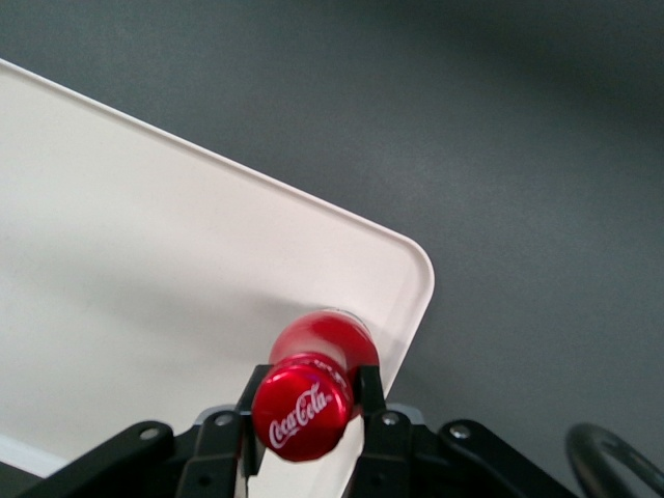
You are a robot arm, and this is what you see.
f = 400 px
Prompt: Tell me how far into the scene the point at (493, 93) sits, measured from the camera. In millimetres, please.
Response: 304 mm

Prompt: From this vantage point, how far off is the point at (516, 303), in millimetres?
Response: 312 mm

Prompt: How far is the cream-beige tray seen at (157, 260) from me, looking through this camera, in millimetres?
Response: 299 mm

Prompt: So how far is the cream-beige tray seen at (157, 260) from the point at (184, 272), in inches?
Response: 0.9 in

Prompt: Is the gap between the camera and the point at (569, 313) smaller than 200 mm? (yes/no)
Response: No

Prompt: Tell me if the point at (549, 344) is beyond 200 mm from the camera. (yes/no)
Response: Yes

